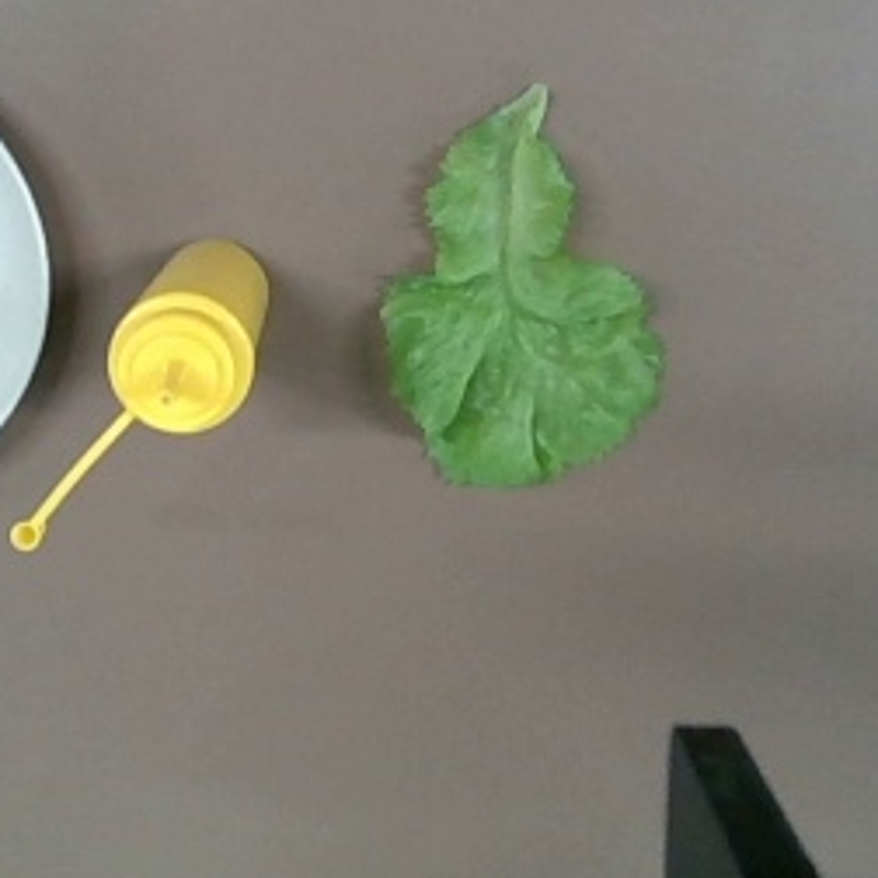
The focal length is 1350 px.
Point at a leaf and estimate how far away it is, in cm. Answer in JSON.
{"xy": [524, 346], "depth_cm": 57.3}
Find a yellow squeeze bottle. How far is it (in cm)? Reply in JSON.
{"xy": [182, 346], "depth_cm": 43.3}
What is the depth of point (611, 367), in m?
0.58
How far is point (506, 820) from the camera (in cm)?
62.4
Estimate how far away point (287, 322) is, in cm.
58.5
